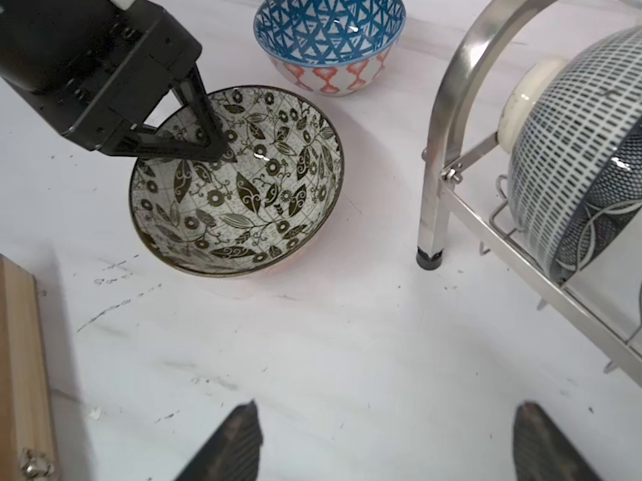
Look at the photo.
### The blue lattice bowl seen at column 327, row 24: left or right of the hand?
Left

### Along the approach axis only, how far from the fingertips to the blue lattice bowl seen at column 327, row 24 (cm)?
Approximately 33.8 centimetres

